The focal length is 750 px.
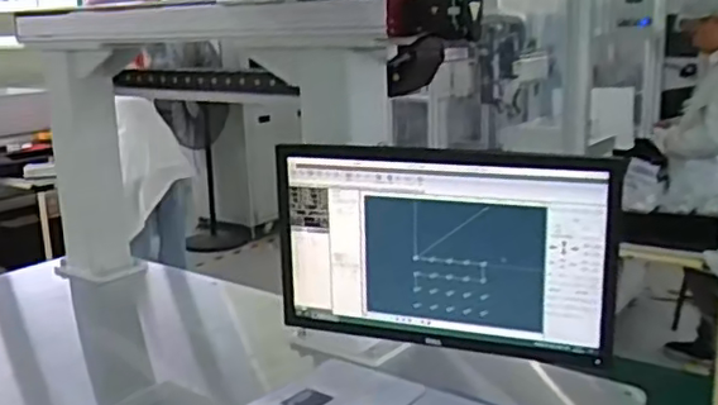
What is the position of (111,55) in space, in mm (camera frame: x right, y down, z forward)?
(-562, -335, 1702)

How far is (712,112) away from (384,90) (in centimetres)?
152.0

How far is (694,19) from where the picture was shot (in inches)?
100.41

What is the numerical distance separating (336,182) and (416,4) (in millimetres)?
327

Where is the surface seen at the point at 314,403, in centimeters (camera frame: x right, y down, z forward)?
(-7.3, 32.7, 122.0)

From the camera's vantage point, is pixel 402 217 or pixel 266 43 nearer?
pixel 402 217

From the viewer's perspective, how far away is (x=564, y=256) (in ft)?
3.039

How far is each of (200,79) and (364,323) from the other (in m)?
0.847

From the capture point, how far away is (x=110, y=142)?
5.998 ft

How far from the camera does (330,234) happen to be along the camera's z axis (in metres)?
1.039

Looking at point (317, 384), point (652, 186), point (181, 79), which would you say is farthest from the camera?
point (652, 186)

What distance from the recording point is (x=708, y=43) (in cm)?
245.0

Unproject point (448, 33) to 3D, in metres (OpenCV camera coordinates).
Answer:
(0.137, -0.260, 1.151)

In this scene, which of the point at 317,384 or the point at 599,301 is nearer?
the point at 599,301

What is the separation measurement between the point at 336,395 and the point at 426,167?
46.0 centimetres

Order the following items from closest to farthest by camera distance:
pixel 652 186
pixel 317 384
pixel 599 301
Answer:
1. pixel 599 301
2. pixel 317 384
3. pixel 652 186

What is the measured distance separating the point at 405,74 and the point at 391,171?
0.422 meters

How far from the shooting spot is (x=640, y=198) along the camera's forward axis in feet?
7.162

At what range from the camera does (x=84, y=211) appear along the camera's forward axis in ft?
6.095

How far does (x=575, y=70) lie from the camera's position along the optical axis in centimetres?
243.3

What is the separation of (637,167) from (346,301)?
1254mm

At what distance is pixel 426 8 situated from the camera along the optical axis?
3.749 feet
